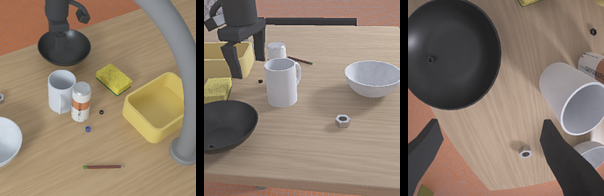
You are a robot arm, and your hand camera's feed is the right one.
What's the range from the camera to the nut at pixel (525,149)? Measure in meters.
0.307 meters.

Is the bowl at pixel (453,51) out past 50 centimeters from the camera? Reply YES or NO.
NO.

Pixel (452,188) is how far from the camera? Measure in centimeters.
191.8 centimeters.

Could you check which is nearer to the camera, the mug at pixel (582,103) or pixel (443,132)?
The mug at pixel (582,103).

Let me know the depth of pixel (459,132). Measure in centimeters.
29.6 centimeters.

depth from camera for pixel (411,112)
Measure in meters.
1.142 meters.

